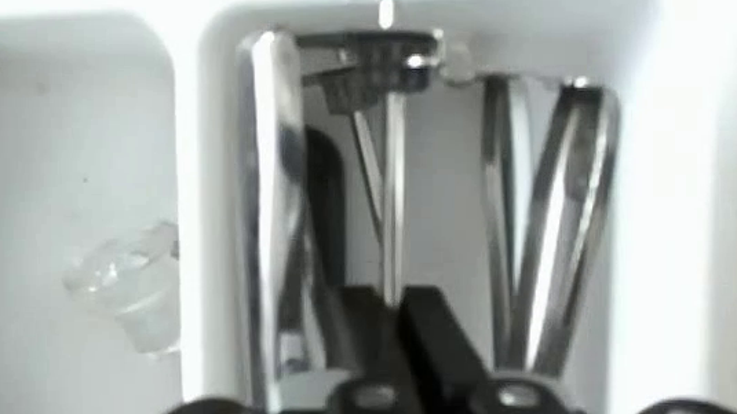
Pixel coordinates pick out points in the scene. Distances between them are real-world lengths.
<question>Between the point at <189, 41> and the point at <276, 362>, what's the distance?</question>
<answer>approximately 0.063 m</answer>
<question>In this picture, how far from the camera is the point at <189, 41>?</question>
<answer>approximately 0.189 m</answer>
<question>Estimate depth: the point at <464, 275>.</question>
<answer>approximately 0.225 m</answer>
<question>farther from camera: the point at <276, 362> or the point at <470, 387>?</question>
<answer>the point at <276, 362></answer>
<question>The point at <0, 231> is less than 0.35 m from camera, true?</question>
<answer>yes</answer>
<question>the point at <88, 403> further than 0.13 m from cam</question>
<answer>yes</answer>
<question>Tell me the distance from the camera to the point at <694, 333>.</question>
<answer>approximately 0.194 m</answer>
